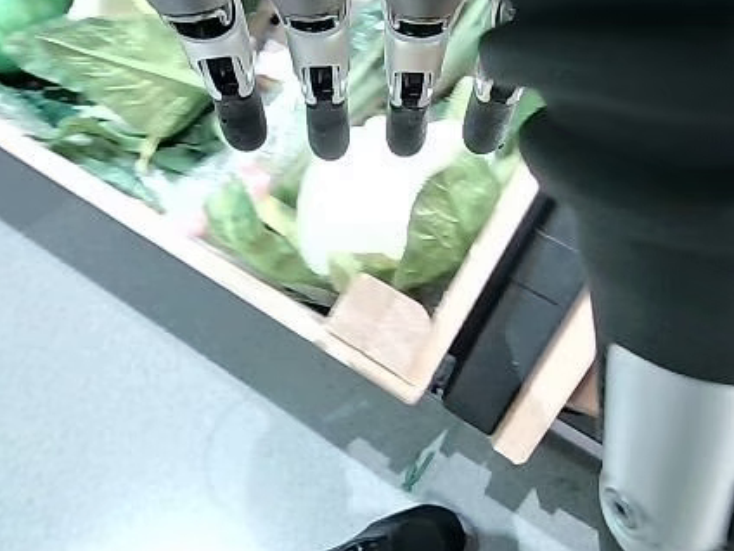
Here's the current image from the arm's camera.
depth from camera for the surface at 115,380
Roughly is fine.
27 inches

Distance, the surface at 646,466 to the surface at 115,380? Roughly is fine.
27 inches

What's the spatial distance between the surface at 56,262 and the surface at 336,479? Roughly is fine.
18 inches

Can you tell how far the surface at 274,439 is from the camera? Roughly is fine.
25 inches

